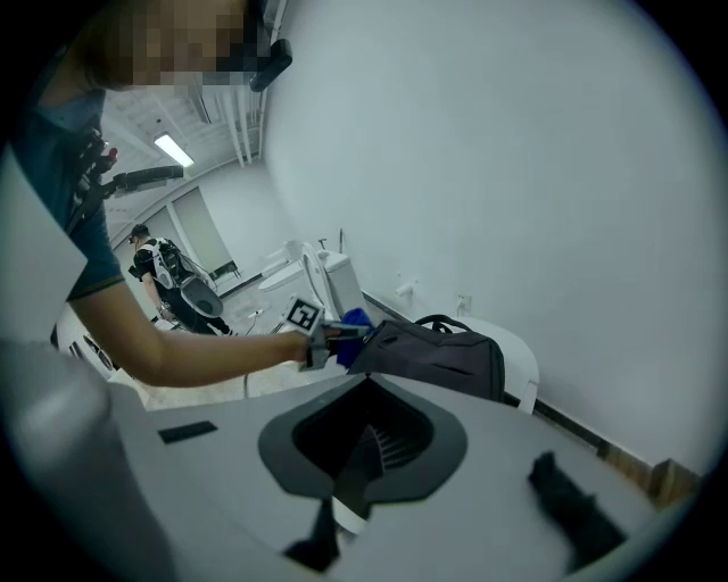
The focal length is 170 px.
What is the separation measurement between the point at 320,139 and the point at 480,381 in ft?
5.174

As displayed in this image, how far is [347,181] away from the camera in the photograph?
101.5cm

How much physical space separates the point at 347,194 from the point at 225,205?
3.578m

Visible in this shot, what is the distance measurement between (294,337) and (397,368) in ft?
0.714

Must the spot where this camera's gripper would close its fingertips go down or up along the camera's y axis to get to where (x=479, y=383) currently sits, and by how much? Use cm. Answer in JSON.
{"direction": "down", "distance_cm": 10.7}

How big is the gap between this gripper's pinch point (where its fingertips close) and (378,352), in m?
0.264

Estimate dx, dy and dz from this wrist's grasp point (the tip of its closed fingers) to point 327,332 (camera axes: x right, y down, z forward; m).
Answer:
(-0.077, 0.037, 0.249)

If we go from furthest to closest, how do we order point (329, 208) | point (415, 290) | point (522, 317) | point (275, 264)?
point (275, 264), point (329, 208), point (415, 290), point (522, 317)

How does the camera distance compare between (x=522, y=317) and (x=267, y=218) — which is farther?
(x=267, y=218)

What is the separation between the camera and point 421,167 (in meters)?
0.566

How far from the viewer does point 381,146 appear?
0.648m

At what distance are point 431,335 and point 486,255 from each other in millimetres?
388

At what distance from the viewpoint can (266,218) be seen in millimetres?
3341

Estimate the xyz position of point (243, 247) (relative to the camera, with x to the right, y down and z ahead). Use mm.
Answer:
(-2736, -971, 3309)

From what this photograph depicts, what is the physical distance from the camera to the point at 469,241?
56.5cm

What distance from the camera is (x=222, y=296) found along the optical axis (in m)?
3.379

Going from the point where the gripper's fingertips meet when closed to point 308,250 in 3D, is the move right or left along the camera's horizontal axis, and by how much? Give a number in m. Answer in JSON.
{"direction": "left", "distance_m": 0.259}

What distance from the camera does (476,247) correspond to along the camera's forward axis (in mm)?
554

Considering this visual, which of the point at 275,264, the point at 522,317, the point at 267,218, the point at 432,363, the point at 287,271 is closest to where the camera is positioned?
the point at 432,363

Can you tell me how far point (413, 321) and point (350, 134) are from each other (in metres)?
1.216

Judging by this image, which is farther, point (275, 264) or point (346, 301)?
point (275, 264)

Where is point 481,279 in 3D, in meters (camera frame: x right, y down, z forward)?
(0.443, -0.044, 0.588)

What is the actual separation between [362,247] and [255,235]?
10.903 ft

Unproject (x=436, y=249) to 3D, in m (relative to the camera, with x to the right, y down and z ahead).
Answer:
(0.310, -0.183, 0.721)

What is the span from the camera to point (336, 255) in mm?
796

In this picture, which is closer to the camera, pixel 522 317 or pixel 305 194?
pixel 522 317

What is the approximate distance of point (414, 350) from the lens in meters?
0.346
